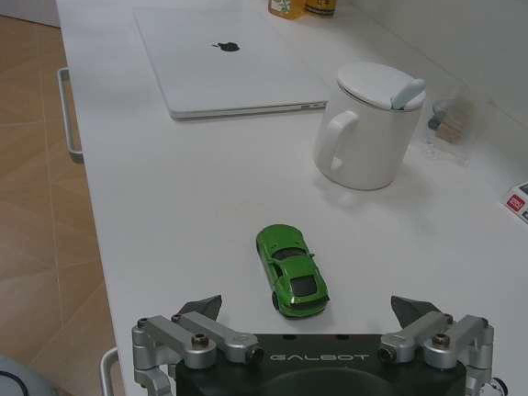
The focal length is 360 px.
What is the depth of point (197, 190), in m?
0.328
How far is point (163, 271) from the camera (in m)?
0.267
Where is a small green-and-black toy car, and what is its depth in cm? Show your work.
Position in the image: (291, 270)
Opposite edges: (267, 278), (316, 263)
Apparent size = √((316 - 267)² + (278 - 263)²) = 51 px
Real size ≈ 3.8 cm
Distance from the camera = focal length × real size / apparent size = 360 × 3.8 / 51 = 26.8 cm
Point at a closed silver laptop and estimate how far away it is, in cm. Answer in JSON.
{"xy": [233, 62], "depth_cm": 48.5}
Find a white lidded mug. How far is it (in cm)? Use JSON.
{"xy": [368, 127], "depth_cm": 31.4}
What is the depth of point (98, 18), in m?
0.533
